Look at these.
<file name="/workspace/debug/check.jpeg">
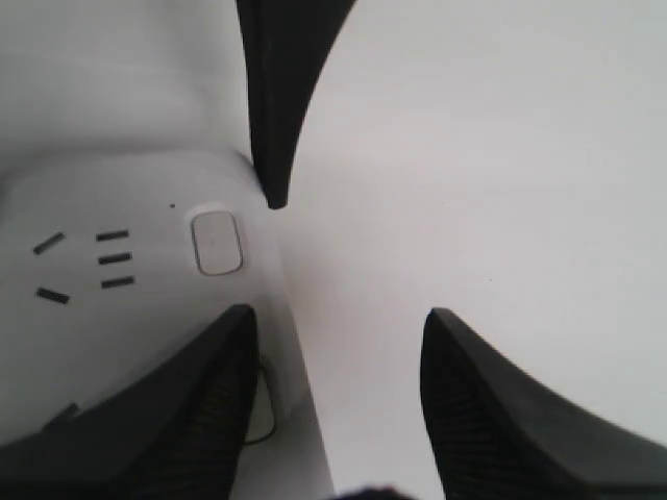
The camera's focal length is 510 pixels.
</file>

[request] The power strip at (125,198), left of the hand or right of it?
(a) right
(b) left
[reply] b
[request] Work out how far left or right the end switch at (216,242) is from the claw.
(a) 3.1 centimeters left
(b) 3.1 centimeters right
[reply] a
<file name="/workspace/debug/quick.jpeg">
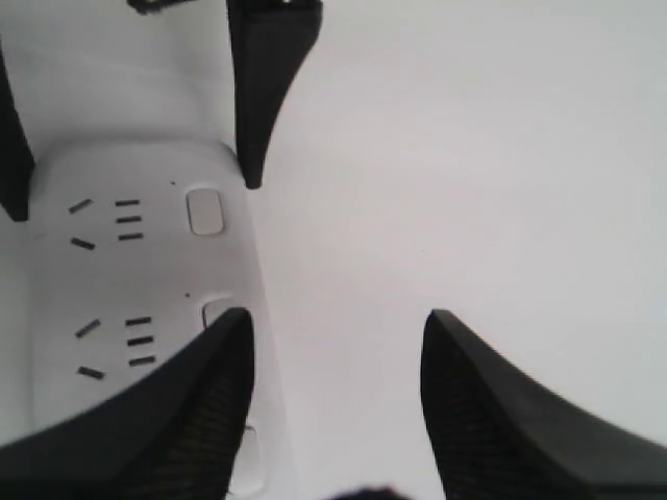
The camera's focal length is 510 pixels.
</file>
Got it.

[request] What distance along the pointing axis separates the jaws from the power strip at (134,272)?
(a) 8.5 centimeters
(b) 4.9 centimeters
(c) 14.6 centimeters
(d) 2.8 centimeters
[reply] b
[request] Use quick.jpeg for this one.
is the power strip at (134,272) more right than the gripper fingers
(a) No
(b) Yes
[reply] a
